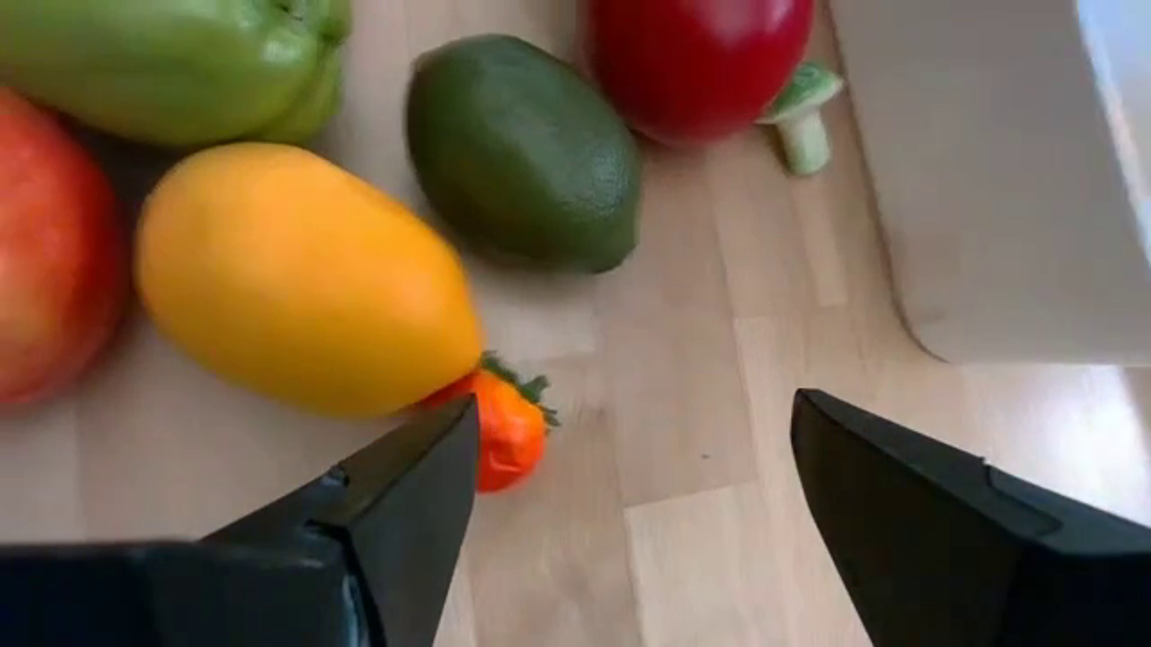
Looking through the back of a transparency of this image, is the green pepper located at (x=180, y=65) on the left or right of the dark green fruit located at (x=522, y=153)?
a: right
b: left
Answer: a
Compared with the right side of the image, does the left side show less or more of the yellow-orange fruit located at (x=308, y=279)?
a: less
b: more
Answer: b
Say the green pepper located at (x=180, y=65) is blown rightward. Does it drift toward the middle or the edge of the image?
a: the middle
b: the edge
Answer: a
Were this image turned on its side counterclockwise, would the yellow-orange fruit located at (x=308, y=279) be shown above or below the dark green fruit located at (x=522, y=153)?
a: above
b: below
Answer: b
